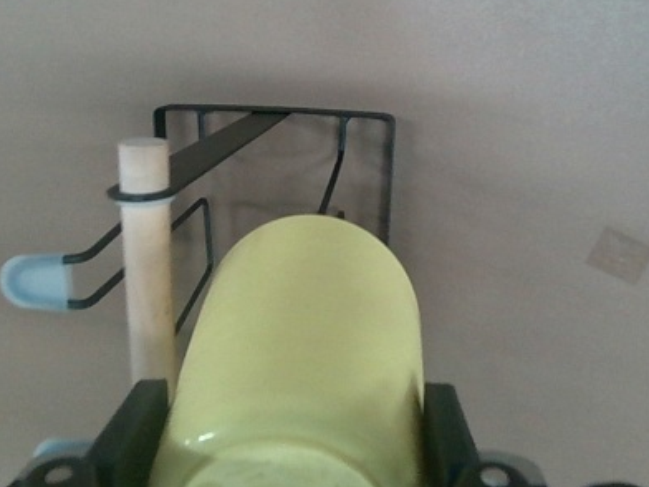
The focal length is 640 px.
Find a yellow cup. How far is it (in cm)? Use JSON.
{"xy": [288, 467], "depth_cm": 11.7}
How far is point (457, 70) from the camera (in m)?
0.333
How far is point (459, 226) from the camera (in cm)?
35.2
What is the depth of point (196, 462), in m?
0.119
